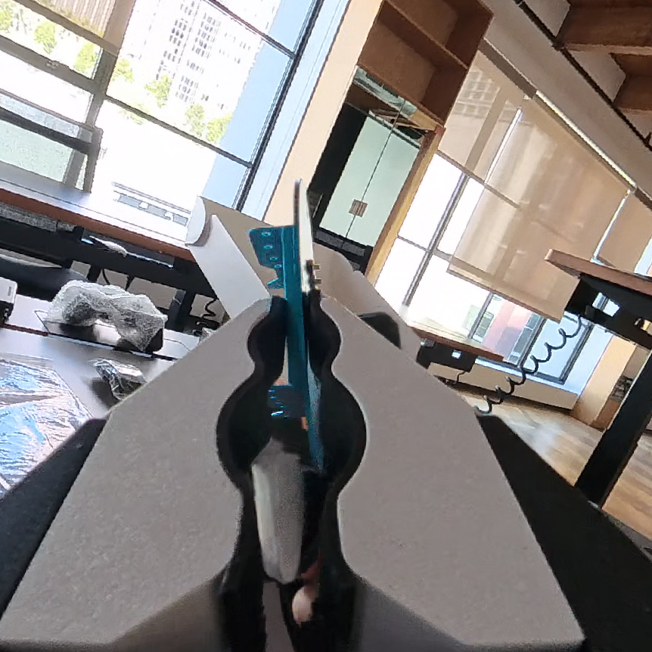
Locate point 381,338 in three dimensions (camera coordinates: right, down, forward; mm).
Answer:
(10, 3, 115)

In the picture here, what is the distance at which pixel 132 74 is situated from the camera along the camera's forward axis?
147.93 inches

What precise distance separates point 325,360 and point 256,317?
0.017 metres

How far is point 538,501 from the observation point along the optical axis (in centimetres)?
8.0

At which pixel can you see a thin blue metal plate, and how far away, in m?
(295, 284), 0.135 m

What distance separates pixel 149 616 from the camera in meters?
0.064

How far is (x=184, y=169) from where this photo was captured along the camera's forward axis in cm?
419.0

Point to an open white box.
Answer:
[243, 259]

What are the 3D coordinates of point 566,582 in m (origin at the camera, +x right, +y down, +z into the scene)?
(0.027, 0.030, 0.070)

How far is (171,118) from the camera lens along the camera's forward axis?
13.128 ft

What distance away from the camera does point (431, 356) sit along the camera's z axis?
115.12 inches

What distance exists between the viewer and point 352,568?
71mm

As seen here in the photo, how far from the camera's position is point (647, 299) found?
1520 mm
